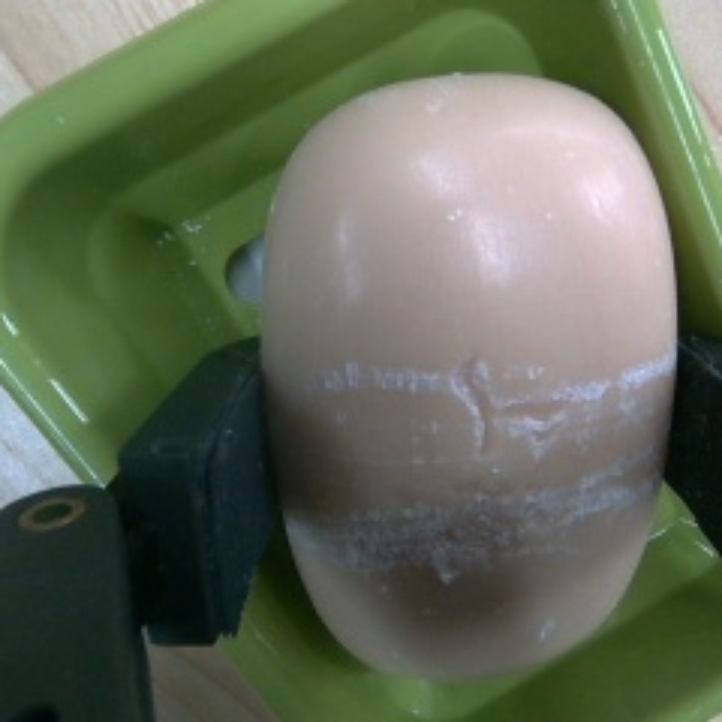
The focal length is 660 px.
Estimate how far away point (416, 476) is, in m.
0.078
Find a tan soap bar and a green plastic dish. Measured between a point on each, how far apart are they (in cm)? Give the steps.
Tan soap bar: pixel (470, 308), depth ≈ 7.2 cm
Green plastic dish: pixel (106, 203), depth ≈ 9.3 cm
Gap across the image ≈ 5.4 cm
Depth gap = 9.3 - 7.2 = 2.1 cm
Distance = √(gap across the image² + depth gap²) = √(5.4² + 2.1²) = 5.8 cm
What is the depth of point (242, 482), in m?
0.076
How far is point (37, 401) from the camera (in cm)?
7.9
